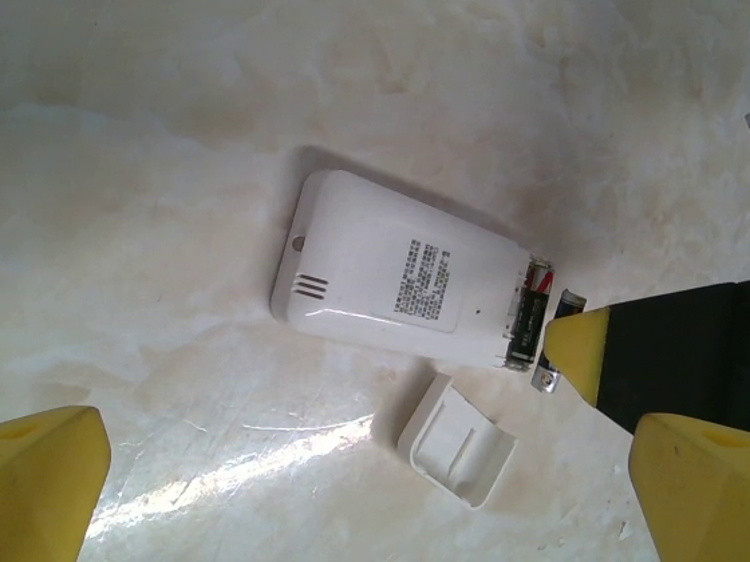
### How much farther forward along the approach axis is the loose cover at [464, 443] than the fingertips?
9.7 cm.

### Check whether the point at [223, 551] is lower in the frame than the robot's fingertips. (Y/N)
Y.

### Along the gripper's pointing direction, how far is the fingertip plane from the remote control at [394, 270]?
I'd say 8.6 cm.

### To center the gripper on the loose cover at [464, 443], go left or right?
Right, I think.

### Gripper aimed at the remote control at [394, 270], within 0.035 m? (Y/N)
Y

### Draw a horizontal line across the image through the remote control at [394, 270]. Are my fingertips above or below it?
In the image, the fingertips are below the remote control at [394, 270].

